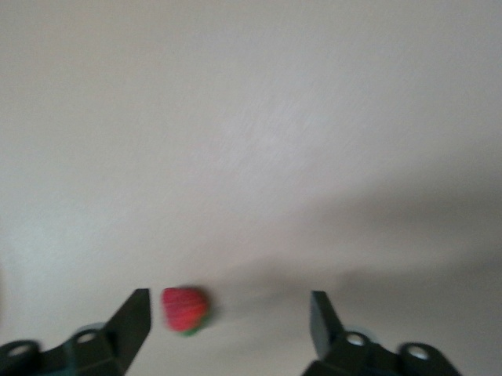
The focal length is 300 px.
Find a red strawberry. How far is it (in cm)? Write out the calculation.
Position in the image: (185, 305)
Opposite edges: (164, 309), (209, 309)
Apparent span = 209 - 164 = 45 px
True span ≈ 3.4 cm
Distance from the camera = focal length * true span / apparent span = 300 * 3.4 / 45 = 22.7 cm
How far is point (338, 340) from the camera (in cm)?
10.8
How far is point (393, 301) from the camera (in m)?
0.192
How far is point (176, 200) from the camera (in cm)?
23.8
